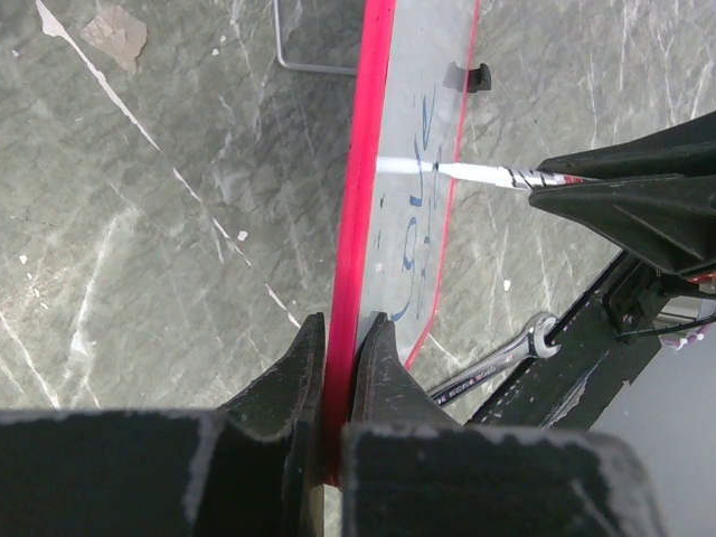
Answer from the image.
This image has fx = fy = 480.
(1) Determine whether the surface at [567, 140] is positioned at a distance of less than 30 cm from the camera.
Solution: No.
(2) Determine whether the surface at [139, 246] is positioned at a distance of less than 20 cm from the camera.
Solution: No.
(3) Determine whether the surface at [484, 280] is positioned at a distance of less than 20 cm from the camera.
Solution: No.
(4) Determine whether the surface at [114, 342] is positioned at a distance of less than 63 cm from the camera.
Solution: Yes.
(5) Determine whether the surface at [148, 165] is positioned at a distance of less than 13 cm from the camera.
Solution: No.
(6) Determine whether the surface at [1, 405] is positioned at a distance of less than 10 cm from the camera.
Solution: No.
